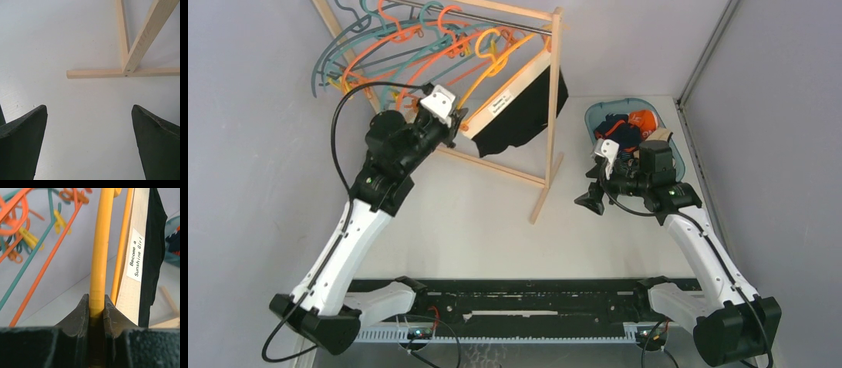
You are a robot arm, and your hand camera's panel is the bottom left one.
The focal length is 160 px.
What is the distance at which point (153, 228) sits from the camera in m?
0.255

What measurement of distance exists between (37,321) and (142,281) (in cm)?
58.6

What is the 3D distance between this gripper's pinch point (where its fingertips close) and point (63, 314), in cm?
55.1

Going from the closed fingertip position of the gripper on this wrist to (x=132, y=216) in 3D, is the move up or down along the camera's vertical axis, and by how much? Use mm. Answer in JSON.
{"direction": "up", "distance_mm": 98}

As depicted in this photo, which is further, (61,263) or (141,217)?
(61,263)

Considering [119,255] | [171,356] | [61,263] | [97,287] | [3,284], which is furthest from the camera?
[61,263]

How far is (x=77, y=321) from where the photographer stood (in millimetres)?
87

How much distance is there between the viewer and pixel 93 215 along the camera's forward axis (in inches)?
24.17

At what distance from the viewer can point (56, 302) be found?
0.727 meters

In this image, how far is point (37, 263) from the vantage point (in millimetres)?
606

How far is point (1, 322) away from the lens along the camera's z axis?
66.5cm

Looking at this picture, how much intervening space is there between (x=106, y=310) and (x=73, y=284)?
659mm

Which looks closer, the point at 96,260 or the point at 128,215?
the point at 96,260

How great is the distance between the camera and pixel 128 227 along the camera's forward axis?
0.200 m

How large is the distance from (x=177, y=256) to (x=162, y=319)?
0.229 m

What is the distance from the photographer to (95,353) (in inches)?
3.83

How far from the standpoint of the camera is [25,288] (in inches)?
25.04

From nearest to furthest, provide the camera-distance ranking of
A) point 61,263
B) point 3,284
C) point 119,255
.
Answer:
point 119,255
point 3,284
point 61,263

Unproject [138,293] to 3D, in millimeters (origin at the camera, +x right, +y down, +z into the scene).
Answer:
(59, 19, 191)

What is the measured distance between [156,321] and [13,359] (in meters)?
0.550

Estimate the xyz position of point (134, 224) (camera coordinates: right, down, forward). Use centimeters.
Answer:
(5.7, -6.9, 20.6)

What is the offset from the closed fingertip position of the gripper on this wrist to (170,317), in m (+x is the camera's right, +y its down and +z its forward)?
(0.256, 0.111, 0.359)

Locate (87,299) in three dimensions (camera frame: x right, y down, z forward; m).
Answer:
(-0.001, 0.017, 0.128)

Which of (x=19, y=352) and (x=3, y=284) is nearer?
(x=19, y=352)

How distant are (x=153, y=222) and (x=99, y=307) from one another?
0.679 ft

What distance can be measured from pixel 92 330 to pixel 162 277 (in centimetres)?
59.0

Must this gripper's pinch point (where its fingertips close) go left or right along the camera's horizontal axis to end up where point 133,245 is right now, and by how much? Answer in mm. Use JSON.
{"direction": "right", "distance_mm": 48}
